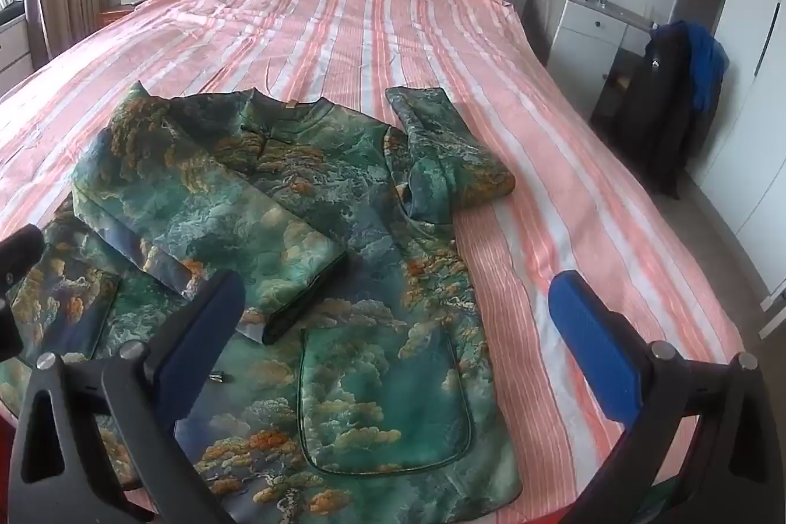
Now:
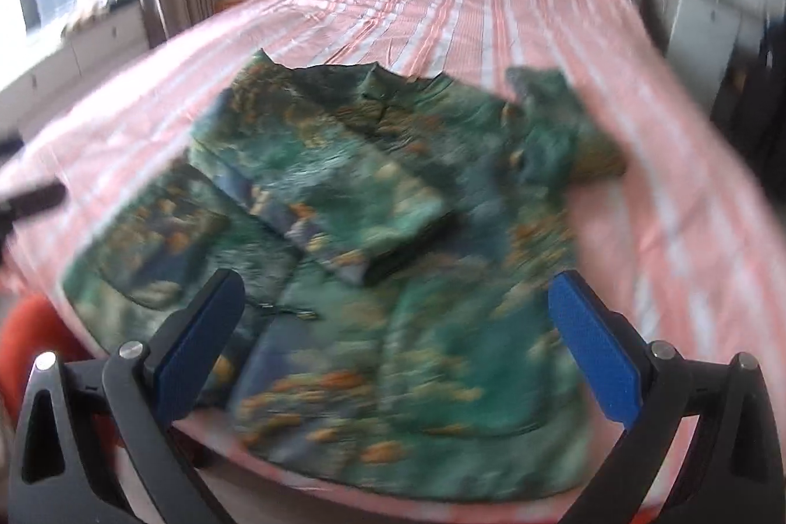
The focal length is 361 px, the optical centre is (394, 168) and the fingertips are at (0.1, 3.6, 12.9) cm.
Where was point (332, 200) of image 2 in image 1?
[221, 253]
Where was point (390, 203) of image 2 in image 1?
[279, 250]
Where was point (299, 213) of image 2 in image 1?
[189, 270]
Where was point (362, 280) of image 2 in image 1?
[263, 338]
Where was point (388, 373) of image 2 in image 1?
[309, 426]
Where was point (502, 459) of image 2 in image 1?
[436, 489]
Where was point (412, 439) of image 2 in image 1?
[350, 484]
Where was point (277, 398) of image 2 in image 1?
[210, 466]
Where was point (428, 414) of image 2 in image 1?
[358, 459]
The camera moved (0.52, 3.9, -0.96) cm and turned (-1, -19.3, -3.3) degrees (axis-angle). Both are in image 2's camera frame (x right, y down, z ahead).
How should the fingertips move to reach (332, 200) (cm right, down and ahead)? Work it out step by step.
Same point in image 1: (221, 253)
Lens distortion: too large to triangulate
Depth: about 38.0 cm
Right of the camera = (x - centre x) * depth / focal length = (332 - 394) * 38.0 / 361 = -6.5 cm
Down from the camera = (y - centre y) * depth / focal length = (200 - 168) * 38.0 / 361 = 3.4 cm
From the fingertips = (right, down, depth) - fingertips = (-6.5, 3.4, 38.0) - (0.1, 3.6, 12.9) = (-6.6, -0.2, 25.1) cm
Between the fingers? no
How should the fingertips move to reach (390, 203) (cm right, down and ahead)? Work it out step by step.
Same point in image 1: (279, 250)
Lens distortion: too large to triangulate
Depth: about 38.7 cm
Right of the camera = (x - centre x) * depth / focal length = (390 - 394) * 38.7 / 361 = -0.4 cm
Down from the camera = (y - centre y) * depth / focal length = (203 - 168) * 38.7 / 361 = 3.8 cm
From the fingertips = (right, down, depth) - fingertips = (-0.4, 3.8, 38.7) - (0.1, 3.6, 12.9) = (-0.5, 0.2, 25.8) cm
Between the fingers? no
